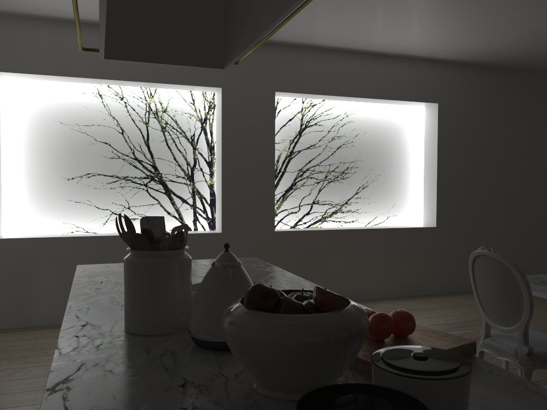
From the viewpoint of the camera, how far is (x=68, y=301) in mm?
1617

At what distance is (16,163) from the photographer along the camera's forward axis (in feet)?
14.0

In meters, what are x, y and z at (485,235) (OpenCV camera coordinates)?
(2.27, 0.33, 5.38)

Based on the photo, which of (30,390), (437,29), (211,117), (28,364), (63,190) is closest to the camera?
(30,390)

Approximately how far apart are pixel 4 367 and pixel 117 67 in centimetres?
237

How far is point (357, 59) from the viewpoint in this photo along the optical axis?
189 inches

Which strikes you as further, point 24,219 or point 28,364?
point 24,219

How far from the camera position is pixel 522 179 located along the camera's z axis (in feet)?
18.1

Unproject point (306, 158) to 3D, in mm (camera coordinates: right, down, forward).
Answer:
(335, -468, 5113)

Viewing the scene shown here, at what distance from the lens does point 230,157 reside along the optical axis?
14.6 feet

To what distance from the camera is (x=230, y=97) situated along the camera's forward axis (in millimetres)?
4418

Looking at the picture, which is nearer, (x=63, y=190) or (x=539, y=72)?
(x=63, y=190)

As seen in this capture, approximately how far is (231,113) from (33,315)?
2.29 meters

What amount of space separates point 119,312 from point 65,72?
3074 millimetres

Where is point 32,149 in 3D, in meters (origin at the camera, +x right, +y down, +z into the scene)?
(-2.03, -0.47, 4.29)

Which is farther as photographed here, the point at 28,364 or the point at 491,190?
the point at 491,190

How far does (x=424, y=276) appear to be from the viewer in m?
5.14

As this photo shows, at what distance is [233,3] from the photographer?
1568 mm

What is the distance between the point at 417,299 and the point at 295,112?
2204 millimetres

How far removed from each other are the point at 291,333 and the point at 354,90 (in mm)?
4262

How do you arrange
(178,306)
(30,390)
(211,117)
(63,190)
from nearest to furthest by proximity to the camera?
(178,306) → (30,390) → (63,190) → (211,117)

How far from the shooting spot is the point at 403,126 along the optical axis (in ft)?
17.9

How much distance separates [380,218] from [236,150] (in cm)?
186
